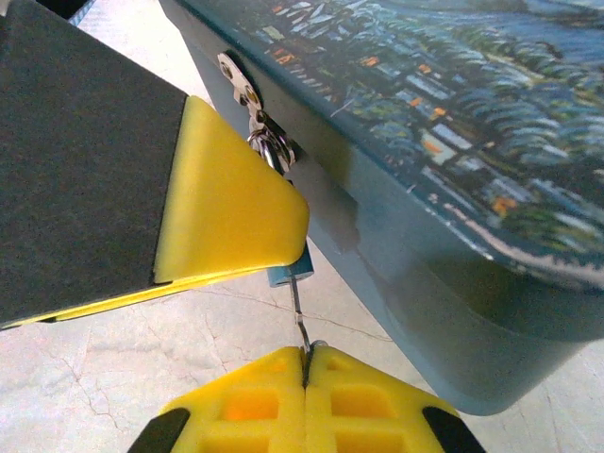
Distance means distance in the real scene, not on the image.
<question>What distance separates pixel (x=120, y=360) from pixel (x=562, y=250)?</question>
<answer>23.5 cm</answer>
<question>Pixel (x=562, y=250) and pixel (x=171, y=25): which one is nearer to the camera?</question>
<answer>pixel (x=562, y=250)</answer>
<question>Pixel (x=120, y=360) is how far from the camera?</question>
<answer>22.0 cm</answer>
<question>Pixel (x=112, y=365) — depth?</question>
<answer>22.1 cm</answer>
